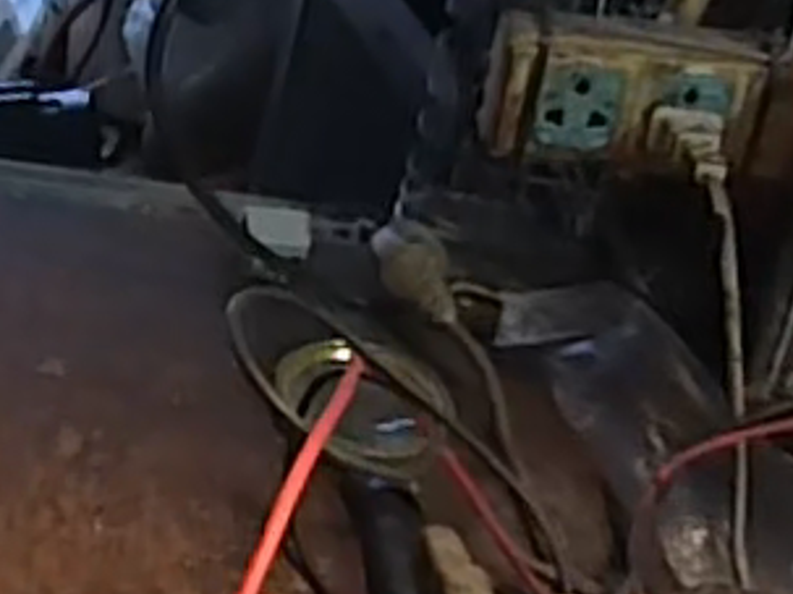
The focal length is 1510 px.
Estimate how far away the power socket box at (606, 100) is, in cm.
56.8
